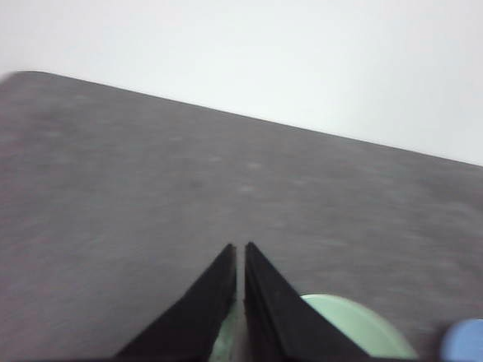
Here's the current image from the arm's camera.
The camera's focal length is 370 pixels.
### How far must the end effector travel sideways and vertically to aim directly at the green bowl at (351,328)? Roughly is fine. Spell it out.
Four inches to the right, then seven inches down

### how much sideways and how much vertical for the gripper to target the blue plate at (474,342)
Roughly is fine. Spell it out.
Ten inches to the right, then ten inches down

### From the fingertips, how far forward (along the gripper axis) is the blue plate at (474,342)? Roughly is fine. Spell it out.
Eight inches

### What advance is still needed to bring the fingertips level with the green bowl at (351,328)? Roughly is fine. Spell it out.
Six inches

